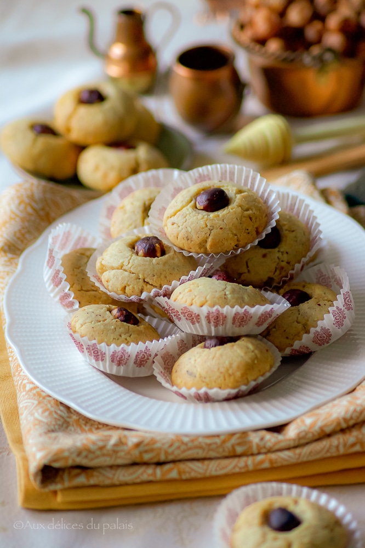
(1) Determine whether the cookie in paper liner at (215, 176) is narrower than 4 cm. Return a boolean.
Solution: False
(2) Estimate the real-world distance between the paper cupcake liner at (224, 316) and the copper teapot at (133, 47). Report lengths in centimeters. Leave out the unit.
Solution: 31.3
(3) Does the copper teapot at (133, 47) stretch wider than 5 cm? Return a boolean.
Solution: True
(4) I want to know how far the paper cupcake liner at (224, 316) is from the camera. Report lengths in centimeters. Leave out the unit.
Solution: 40.4
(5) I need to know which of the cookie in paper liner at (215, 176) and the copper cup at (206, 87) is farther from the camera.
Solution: copper cup
